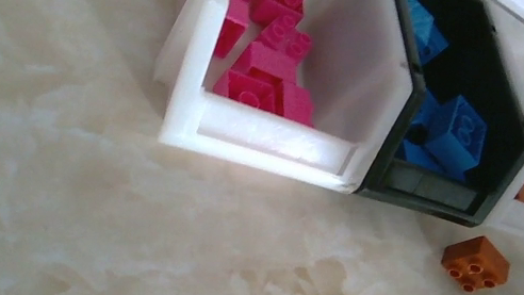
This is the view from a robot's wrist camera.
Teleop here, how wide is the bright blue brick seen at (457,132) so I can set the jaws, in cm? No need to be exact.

5 centimetres

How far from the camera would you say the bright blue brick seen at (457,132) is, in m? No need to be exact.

0.28 metres

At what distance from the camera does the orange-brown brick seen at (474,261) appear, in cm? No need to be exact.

29 centimetres

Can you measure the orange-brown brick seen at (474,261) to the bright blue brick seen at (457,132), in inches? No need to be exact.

4 inches

